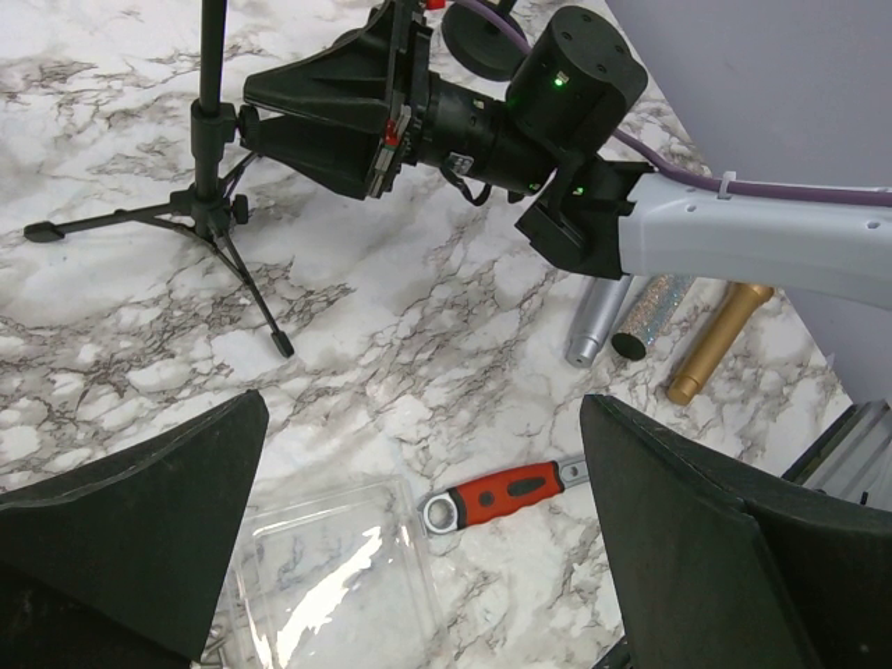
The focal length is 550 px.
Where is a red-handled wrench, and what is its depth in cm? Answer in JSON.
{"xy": [488, 498], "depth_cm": 44.6}
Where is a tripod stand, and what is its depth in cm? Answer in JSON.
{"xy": [209, 202], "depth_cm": 37.8}
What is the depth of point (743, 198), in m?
0.326
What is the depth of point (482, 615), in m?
0.429
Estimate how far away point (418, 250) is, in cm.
51.3
